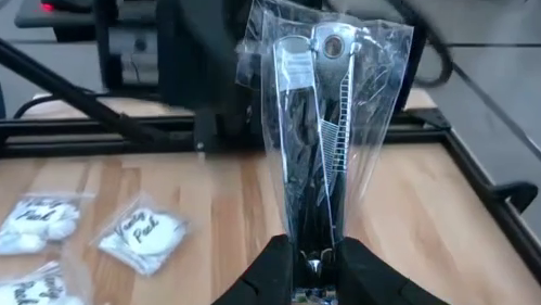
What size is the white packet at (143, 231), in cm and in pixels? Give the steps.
Actual span ≈ 7.8 cm
Endpoints: (122, 262), (159, 209)
Span in the image = √((159 - 122)² + (262 - 209)²) = 65 px
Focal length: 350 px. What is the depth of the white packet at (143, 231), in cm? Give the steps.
Depth = focal length × actual span / span in the image = 350 × 7.8 / 65 = 42.0 cm
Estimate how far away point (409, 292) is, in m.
0.069
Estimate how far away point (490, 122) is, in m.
2.339
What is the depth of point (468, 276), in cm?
43.7
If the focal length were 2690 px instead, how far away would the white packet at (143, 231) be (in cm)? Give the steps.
Depth = focal length × actual span / span in the image = 2690 × 7.8 / 65 = 322.8 cm
